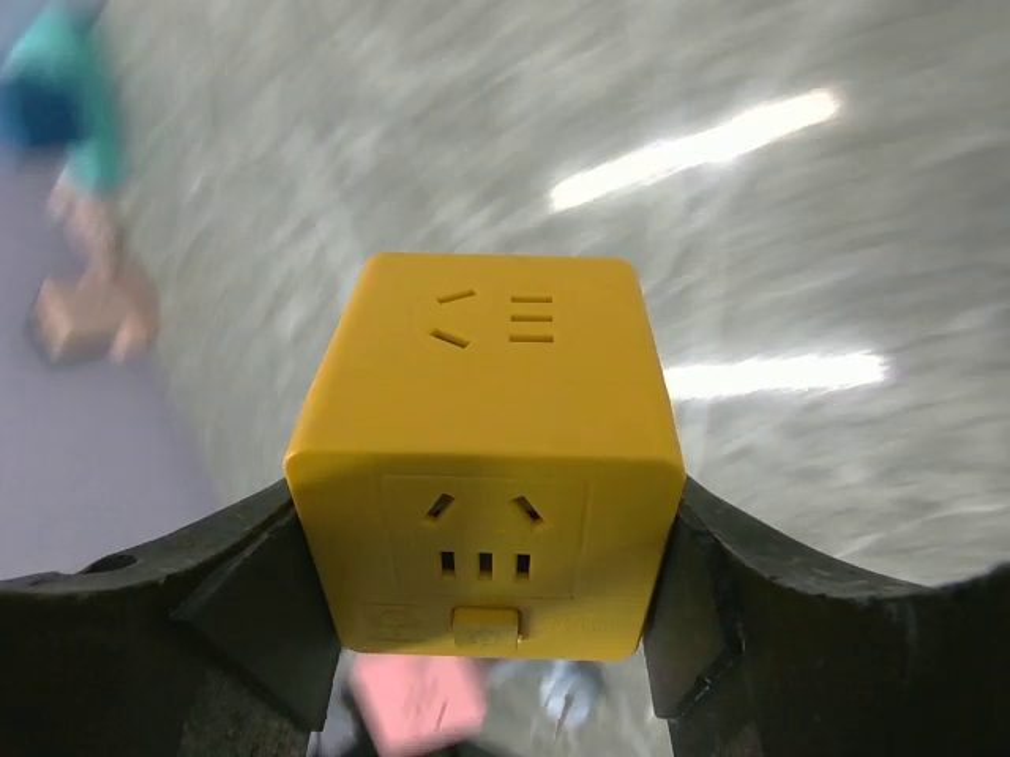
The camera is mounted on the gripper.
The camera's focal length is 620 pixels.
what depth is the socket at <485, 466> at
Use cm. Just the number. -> 9
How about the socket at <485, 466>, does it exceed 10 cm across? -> No.
